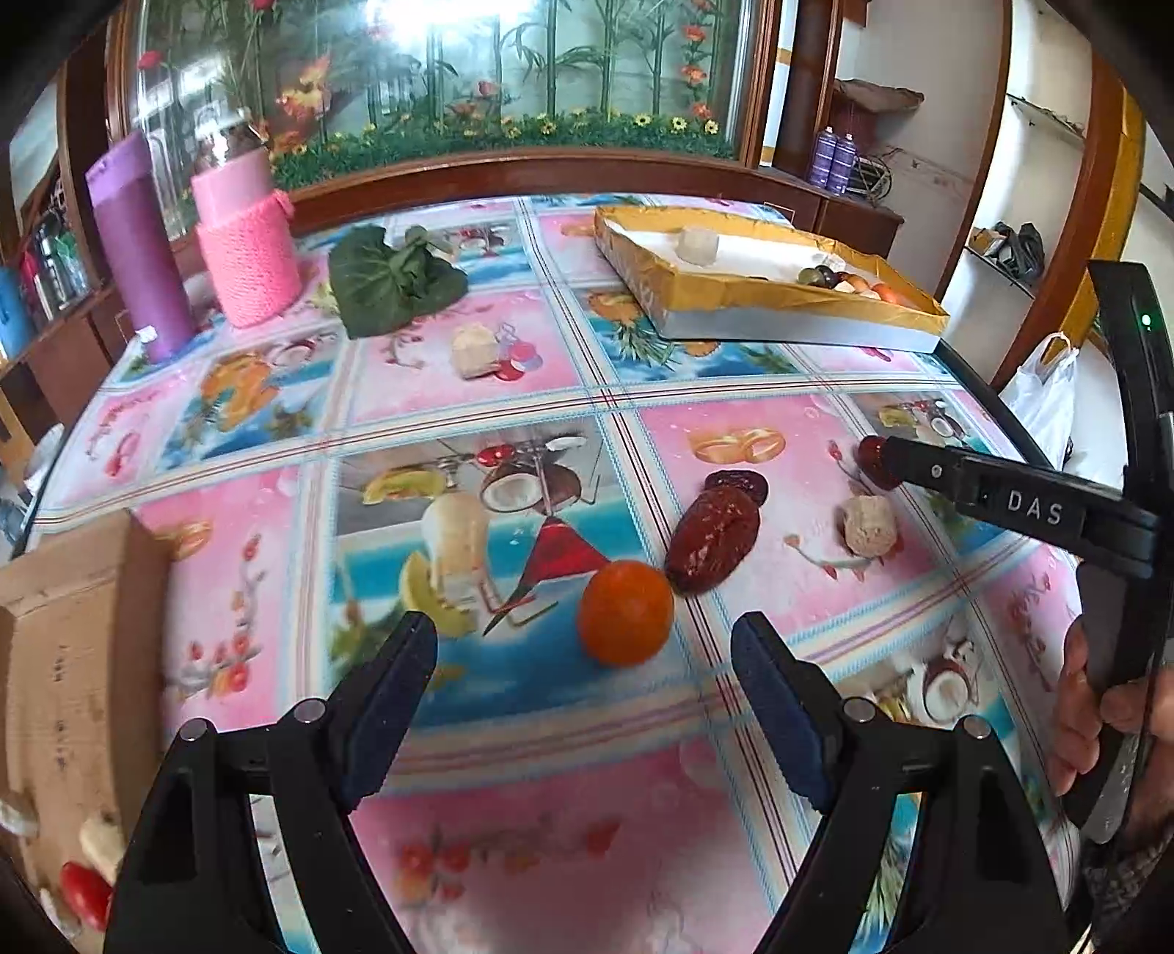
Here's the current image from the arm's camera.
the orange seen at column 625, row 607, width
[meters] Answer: Somewhere near 0.028 meters.
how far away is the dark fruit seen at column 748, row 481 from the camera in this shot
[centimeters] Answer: Roughly 17.8 centimeters from the viewpoint.
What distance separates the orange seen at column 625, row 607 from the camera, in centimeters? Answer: It's roughly 12.7 centimeters from the lens.
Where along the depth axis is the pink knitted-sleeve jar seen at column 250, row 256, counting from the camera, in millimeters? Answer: About 242 millimeters.
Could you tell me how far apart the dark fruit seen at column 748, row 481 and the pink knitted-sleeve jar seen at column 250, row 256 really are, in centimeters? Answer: My estimate is 37.9 centimeters.
